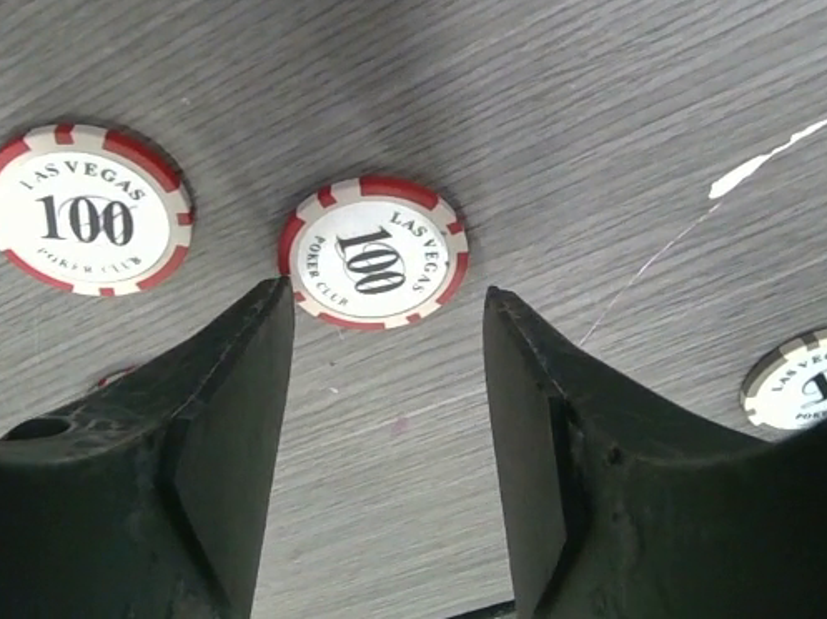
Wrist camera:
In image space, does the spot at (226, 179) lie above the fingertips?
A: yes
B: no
A: yes
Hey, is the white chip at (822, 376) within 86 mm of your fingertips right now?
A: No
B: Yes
A: No
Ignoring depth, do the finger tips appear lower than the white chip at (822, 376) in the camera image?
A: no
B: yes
A: no
